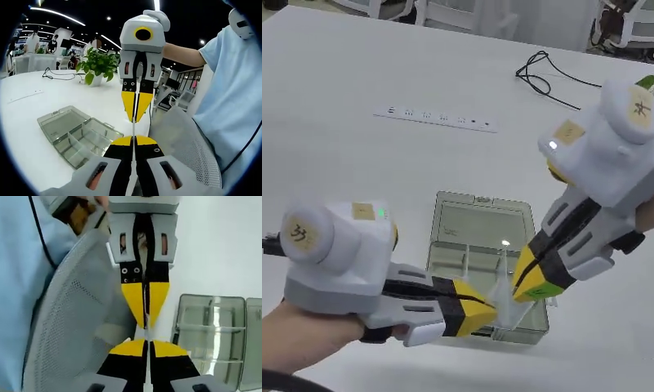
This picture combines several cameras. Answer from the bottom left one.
So how far away from us is the box at pixel (230,337) in this picture?
a) 11.0 cm b) 5.9 cm c) 3.1 cm d) 20.8 cm
d
So how far away from us is the surface at (260,212) in this picture?
a) 26.6 cm b) 14.4 cm
a
So how far away from us is the chair at pixel (73,327) in this picture?
a) 15.4 cm b) 25.0 cm
b
So how far away from us is the surface at (46,236) in this picture?
a) 56.8 cm b) 32.9 cm c) 19.0 cm
c
So how far away from us is the surface at (93,249) in this picture?
a) 11.1 cm b) 52.0 cm c) 24.0 cm
c
So how far away from us is the surface at (200,224) in this picture?
a) 23.4 cm b) 32.9 cm
b
Compare the depth of the surface at (219,355) and the surface at (175,313). Which is farther?
a) the surface at (175,313) b) the surface at (219,355)
a
Please report the distance between the lens and the surface at (79,297).
a) 25.3 cm b) 3.4 cm c) 6.6 cm d) 13.0 cm
a
